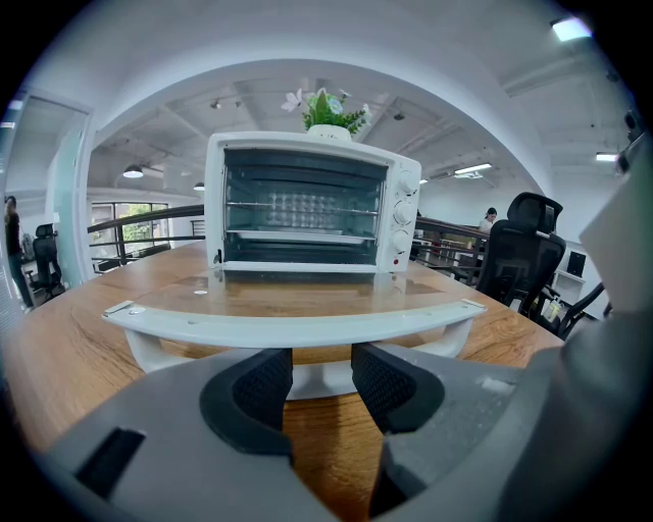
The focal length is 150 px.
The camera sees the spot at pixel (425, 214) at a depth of 494.4 cm.
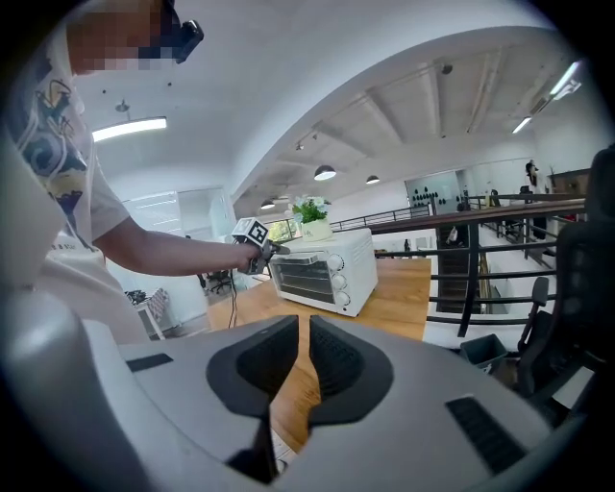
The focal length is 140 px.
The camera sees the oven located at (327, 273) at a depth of 47.4 cm.
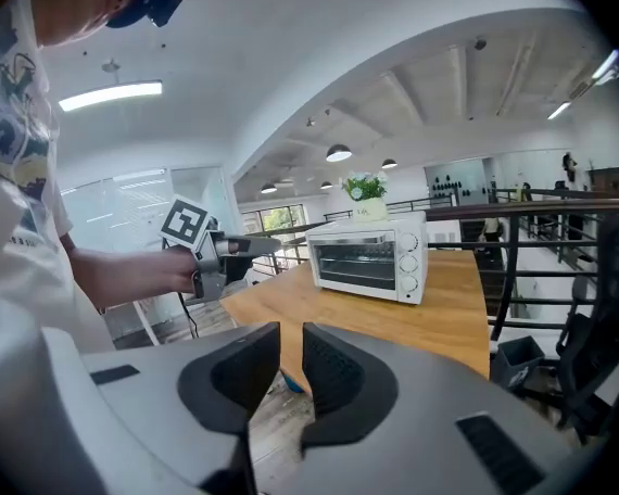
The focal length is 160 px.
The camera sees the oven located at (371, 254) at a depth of 52.0 cm.
